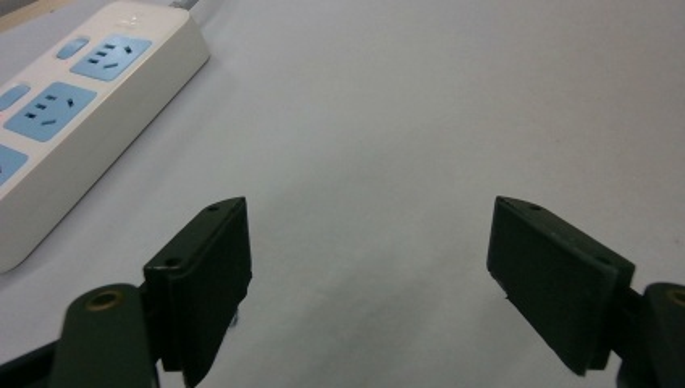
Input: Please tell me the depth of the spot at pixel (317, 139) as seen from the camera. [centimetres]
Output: around 17.8 cm
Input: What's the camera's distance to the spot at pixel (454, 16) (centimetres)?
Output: around 22.0 cm
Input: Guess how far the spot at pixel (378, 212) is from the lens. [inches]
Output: around 5.9 in
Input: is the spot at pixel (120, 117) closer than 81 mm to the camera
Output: nope
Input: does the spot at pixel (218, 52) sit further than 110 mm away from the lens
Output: yep
